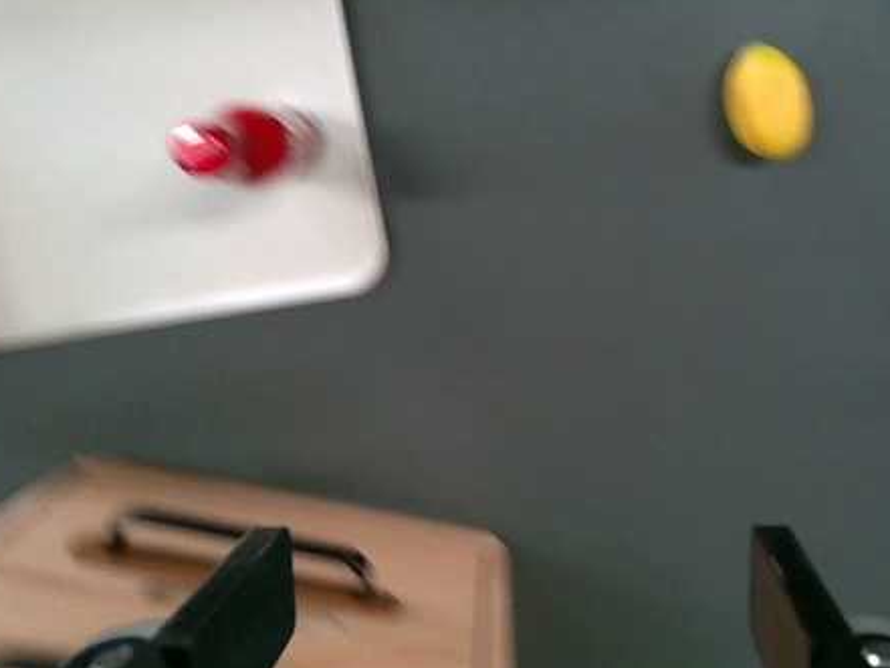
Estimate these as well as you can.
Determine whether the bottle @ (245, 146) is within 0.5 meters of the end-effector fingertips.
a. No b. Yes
b.
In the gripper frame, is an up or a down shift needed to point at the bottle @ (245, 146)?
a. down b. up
b.
